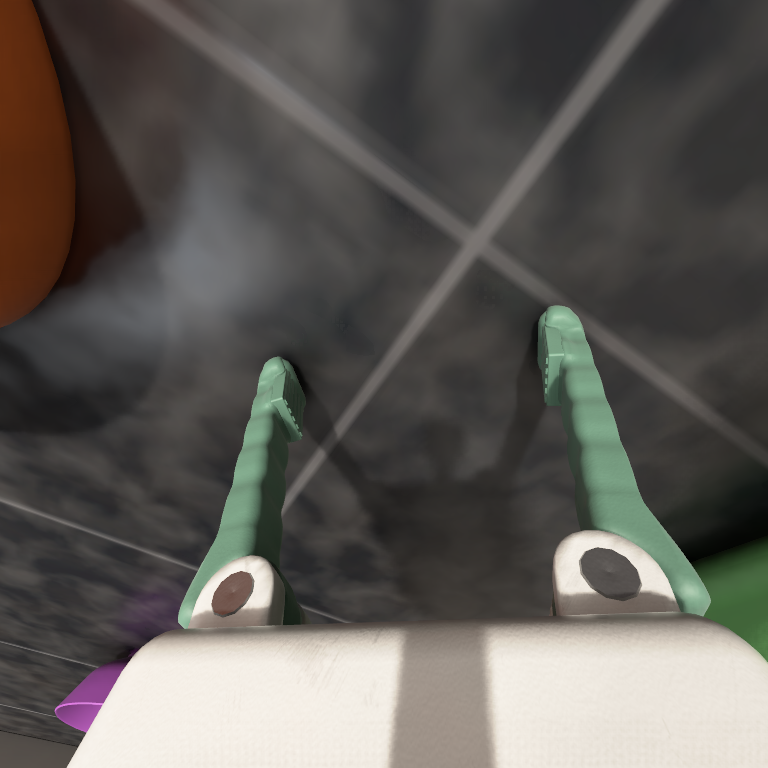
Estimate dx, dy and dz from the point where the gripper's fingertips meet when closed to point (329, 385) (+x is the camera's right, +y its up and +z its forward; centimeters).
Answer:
(-4.6, -1.4, 1.6)

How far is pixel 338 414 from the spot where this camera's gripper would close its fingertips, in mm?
59

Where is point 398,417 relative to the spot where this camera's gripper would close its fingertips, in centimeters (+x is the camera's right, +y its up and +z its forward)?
(-0.6, -3.3, 2.5)

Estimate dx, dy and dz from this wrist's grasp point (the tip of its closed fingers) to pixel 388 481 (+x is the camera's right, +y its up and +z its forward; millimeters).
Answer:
(-11, -81, 56)

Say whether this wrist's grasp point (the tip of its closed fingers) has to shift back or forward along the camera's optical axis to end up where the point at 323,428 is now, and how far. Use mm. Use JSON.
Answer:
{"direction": "forward", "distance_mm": 34}

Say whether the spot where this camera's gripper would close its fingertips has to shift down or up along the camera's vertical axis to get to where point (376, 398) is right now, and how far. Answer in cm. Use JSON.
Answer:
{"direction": "down", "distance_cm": 2.1}

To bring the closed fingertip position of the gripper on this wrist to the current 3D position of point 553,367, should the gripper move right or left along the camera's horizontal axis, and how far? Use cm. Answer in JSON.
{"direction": "right", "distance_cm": 5.2}

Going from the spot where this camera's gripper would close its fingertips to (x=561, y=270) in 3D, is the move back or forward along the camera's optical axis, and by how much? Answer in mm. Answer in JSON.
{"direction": "back", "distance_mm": 25}

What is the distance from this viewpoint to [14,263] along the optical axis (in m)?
0.138

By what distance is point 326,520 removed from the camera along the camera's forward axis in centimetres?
25.9

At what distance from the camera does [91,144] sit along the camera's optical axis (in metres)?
0.136

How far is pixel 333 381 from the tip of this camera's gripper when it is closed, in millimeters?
47

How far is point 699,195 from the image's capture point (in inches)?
5.21

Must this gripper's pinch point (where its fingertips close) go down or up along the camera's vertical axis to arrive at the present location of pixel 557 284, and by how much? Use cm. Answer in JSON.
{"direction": "up", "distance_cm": 3.3}

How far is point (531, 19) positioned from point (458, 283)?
3.46 inches

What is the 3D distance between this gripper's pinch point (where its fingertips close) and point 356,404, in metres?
0.045

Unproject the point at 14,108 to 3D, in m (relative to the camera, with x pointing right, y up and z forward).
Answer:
(-0.128, 0.095, 0.115)

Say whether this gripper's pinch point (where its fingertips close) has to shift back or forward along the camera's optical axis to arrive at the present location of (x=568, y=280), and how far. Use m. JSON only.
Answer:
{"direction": "back", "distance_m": 0.023}

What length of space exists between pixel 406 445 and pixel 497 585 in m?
0.182

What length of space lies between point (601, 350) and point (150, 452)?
28.8 cm
